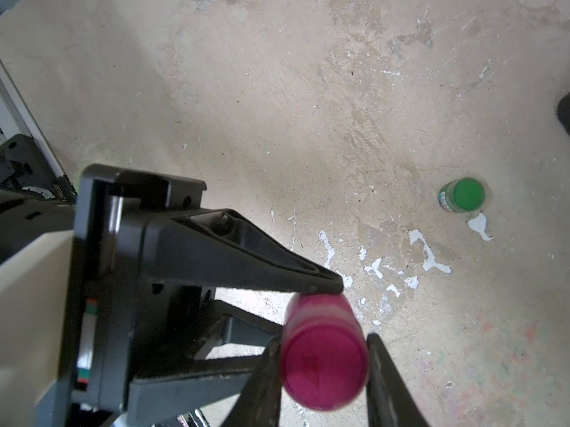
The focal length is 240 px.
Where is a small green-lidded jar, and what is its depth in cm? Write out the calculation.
Location: (462, 193)
Opposite edges: (457, 180), (466, 211)
Size in pixels = √((466 - 457)² + (211 - 180)²) = 32 px
True size ≈ 3.2 cm
Distance = focal length × true size / size in pixels = 240 × 3.2 / 32 = 24.0 cm
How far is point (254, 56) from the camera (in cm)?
29.9
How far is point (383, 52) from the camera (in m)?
0.292
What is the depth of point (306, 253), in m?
0.283
